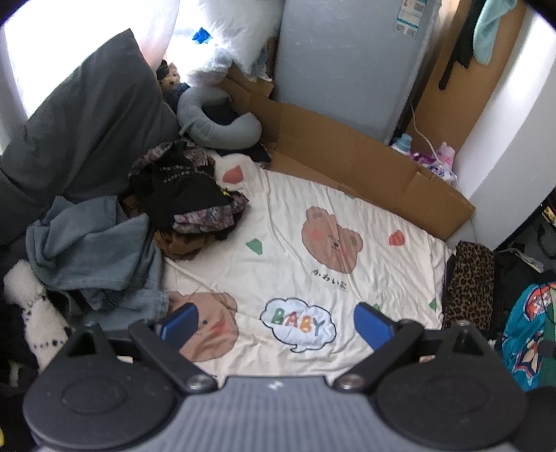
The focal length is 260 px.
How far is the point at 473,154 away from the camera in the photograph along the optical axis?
0.65 meters

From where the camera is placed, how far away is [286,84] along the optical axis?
73.8 centimetres

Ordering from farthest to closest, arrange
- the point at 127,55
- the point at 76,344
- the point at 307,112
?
the point at 307,112
the point at 127,55
the point at 76,344

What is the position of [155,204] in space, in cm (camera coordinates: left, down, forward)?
(29.4, -9.2, 57.2)

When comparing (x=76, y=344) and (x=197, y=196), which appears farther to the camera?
(x=197, y=196)

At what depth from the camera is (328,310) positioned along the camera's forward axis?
0.60 meters

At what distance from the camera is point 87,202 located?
1.667 ft

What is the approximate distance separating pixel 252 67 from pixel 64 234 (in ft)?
2.36

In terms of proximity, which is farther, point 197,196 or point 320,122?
point 320,122

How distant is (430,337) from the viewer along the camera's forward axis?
3.19 inches

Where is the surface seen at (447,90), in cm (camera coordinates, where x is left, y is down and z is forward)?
(-62.8, -55.4, 64.2)

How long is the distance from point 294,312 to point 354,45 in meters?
0.75

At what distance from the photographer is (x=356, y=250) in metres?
0.70

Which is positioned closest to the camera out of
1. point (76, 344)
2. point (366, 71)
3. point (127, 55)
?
point (76, 344)

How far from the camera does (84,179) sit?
20.11 inches

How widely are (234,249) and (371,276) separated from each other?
37.9 centimetres

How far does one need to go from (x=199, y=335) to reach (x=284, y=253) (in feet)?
0.98

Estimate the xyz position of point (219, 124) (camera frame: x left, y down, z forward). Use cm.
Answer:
(17.6, -37.4, 73.7)

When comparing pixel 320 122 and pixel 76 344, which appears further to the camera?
pixel 320 122

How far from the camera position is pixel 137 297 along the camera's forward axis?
52.7 cm

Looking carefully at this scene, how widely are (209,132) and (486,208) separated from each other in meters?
0.91

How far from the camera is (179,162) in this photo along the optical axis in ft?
2.10

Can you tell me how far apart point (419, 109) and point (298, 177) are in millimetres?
566
